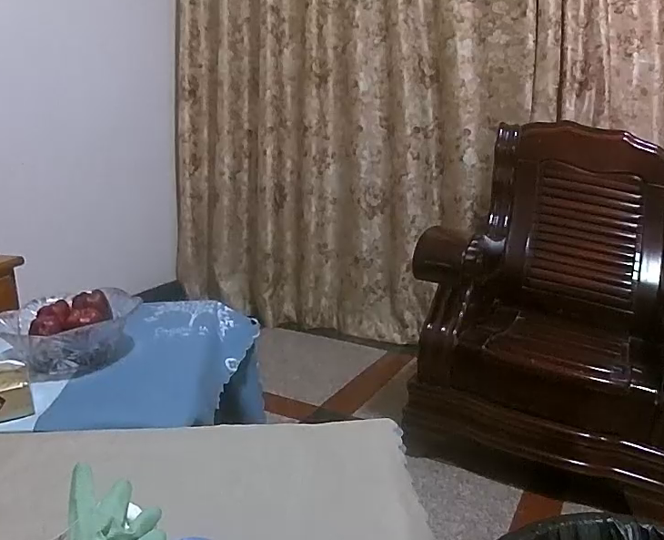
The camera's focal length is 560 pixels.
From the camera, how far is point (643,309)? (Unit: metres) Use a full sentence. The distance from the camera to point (643,309) comes out to 1.63 m.
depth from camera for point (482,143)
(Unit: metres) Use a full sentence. Point (482,143) lies at roughly 2.05 m from the camera.
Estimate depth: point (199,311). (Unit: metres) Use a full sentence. Point (199,311) appears at a camera distance of 1.14 m.
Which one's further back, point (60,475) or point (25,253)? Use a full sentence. Of the pair point (60,475) and point (25,253), the one farther out is point (25,253).
